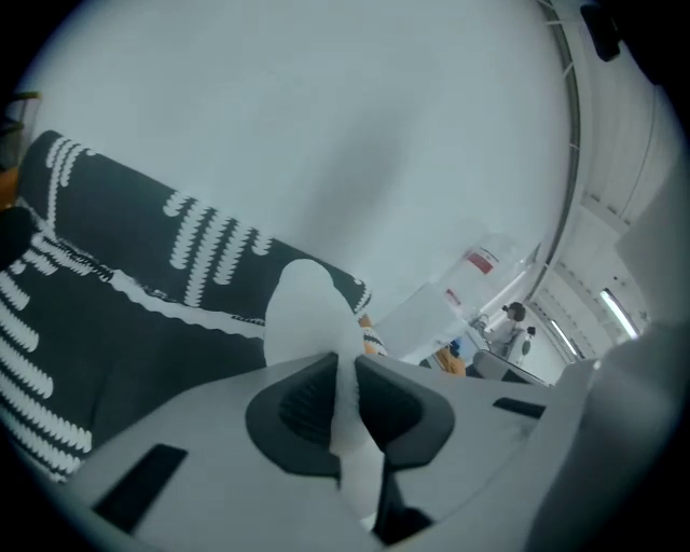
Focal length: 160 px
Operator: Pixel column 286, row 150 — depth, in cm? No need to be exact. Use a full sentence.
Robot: The range from the camera to pixel column 286, row 150 is 35 centimeters.
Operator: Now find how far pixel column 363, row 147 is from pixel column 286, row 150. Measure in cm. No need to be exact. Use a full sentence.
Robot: The distance of pixel column 286, row 150 from pixel column 363, row 147 is about 21 centimeters.
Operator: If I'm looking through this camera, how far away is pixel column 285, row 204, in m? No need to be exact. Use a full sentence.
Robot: Pixel column 285, row 204 sits 0.44 meters from the camera.
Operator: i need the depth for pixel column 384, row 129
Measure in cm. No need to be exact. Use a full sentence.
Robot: Pixel column 384, row 129 sits 37 centimeters from the camera.
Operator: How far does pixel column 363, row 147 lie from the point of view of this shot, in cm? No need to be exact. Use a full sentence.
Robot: The range from the camera to pixel column 363, row 147 is 39 centimeters.
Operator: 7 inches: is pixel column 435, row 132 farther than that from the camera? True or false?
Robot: True.
